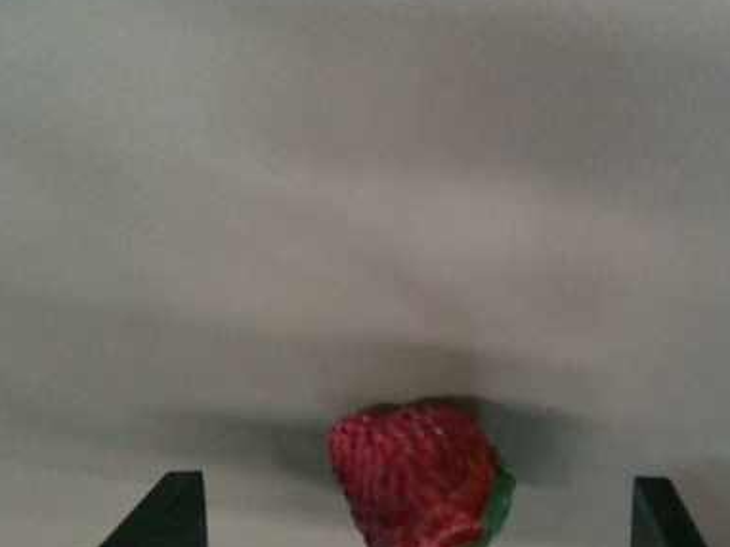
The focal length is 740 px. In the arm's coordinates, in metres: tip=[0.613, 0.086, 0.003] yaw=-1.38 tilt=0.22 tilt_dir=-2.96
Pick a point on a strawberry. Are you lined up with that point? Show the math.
Strawberry: at (419, 484)
Going straight down, the gripper lands at: (426, 492)
Gap right in the picture ≈ 0.000 m
Gap up in the picture ≈ 0.016 m
Picture right, in the arm's axes = (cos(yaw), sin(yaw)) = (cos(-1.38), sin(-1.38)) = (0.190, -0.982)
Picture up, in the arm's axes = (-sin(yaw), cos(yaw)) = (0.982, 0.190)
Move = gap right * picture right + gap up * picture up = 0.000 * (0.190, -0.982) + 0.016 * (0.982, 0.190) = (0.016, 0.003) m
Goal = tip + move = (0.613, 0.086) + (0.016, 0.003) = (0.629, 0.089) m
Length of the move = sqrt(0.016^2 + 0.003^2) = 0.016 m
Lined up (within 0.02 m)? 0.016 < 0.02, so yes
